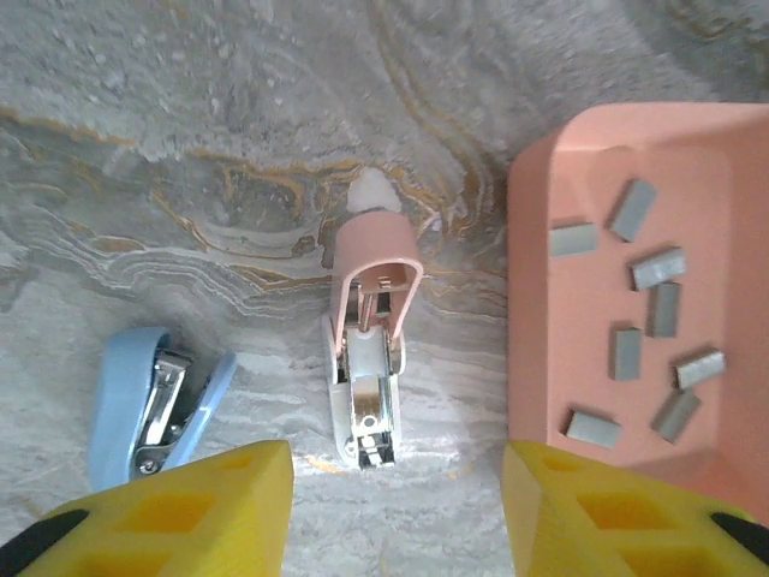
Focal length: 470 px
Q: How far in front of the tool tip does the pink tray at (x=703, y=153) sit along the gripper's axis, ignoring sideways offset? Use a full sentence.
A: For the fingertips to be even with the pink tray at (x=703, y=153), the arm must advance 153 mm.
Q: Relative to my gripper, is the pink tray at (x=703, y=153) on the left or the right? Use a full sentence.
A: With respect to the fingers, the pink tray at (x=703, y=153) is located on the right.
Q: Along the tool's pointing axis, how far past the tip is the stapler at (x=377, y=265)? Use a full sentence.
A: For the fingertips to be even with the stapler at (x=377, y=265), the arm must advance 41 mm.
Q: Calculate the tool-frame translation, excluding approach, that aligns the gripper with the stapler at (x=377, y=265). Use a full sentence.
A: It's 5 mm to the left and 26 mm up in the gripper's frame.
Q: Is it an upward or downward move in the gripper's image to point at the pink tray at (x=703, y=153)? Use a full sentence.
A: In this camera frame, the fingers aim at the pink tray at (x=703, y=153) once they move up.
